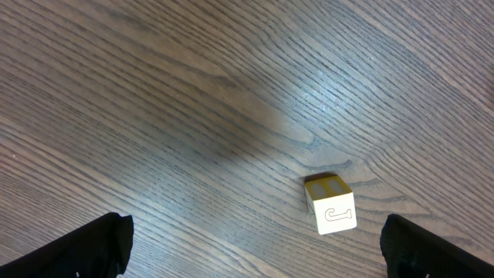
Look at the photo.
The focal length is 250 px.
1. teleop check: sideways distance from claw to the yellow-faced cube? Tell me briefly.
For the yellow-faced cube: 6.1 centimetres to the right.
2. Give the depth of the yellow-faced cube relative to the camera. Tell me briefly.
Roughly 18.7 centimetres.
